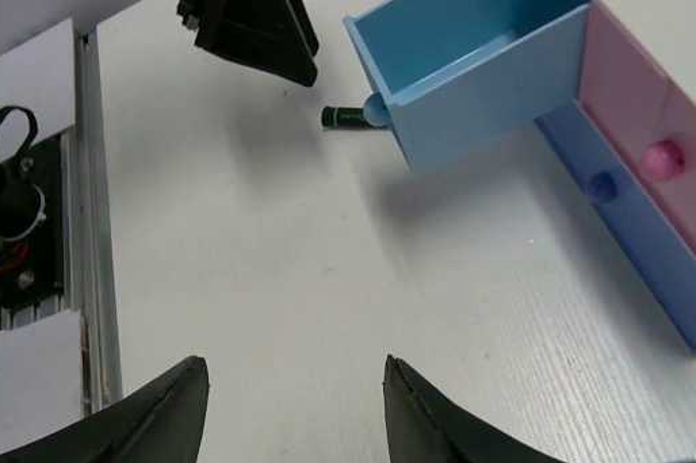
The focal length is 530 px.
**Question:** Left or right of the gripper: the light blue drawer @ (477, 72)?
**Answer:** right

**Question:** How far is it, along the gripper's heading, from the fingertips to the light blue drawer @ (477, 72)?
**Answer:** 18.1 centimetres

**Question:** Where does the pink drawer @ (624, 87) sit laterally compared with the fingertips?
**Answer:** right: 15.6 centimetres

